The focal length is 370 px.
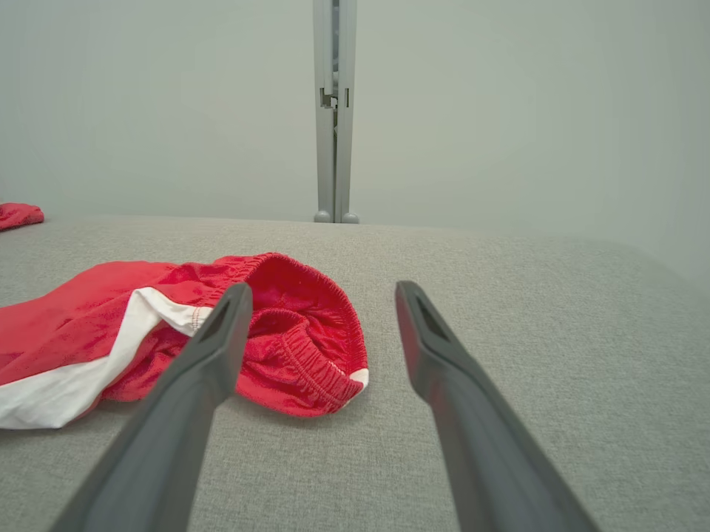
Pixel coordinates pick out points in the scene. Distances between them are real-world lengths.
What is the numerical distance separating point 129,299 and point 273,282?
100 mm

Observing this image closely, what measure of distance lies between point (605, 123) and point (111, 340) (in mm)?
852

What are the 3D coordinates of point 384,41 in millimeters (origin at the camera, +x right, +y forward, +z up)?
(55, 674, 413)

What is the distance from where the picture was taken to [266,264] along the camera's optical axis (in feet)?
0.830

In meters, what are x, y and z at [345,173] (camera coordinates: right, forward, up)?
(-0.022, 0.807, 0.204)

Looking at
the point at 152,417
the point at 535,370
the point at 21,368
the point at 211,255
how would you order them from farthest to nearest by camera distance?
the point at 211,255, the point at 535,370, the point at 21,368, the point at 152,417

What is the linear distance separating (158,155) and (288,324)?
74.5 cm

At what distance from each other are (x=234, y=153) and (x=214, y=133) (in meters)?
0.059

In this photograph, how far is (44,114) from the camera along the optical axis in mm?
757

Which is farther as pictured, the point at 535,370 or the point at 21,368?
the point at 535,370

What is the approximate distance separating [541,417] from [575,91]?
0.667m

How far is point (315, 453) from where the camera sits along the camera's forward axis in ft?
0.711

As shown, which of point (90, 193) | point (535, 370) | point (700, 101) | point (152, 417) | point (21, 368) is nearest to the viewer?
point (152, 417)

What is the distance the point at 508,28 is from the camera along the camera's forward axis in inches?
25.66

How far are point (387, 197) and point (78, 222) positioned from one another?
0.591 meters

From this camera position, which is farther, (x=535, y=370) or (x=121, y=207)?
(x=121, y=207)

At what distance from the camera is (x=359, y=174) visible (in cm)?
80.6

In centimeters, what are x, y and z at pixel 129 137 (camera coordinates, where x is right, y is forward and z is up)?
(-52.0, 78.0, 29.9)

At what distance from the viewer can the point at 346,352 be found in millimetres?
270

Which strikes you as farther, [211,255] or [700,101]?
[700,101]

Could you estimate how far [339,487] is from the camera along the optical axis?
20.3cm

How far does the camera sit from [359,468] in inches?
8.33

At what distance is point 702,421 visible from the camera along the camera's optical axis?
25.5cm
